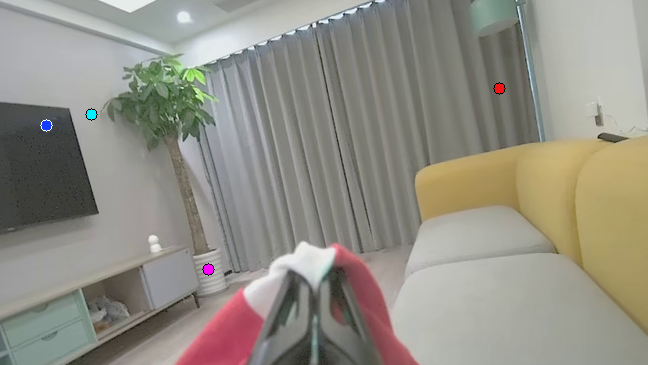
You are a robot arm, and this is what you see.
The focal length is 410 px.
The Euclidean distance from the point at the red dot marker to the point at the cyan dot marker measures 3.03 m.
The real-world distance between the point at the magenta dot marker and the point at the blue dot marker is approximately 1.53 m.
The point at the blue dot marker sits 2.52 m from the camera.
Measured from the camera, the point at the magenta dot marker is 3.32 m away.
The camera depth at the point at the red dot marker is 3.31 m.
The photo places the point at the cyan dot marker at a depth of 2.97 m.
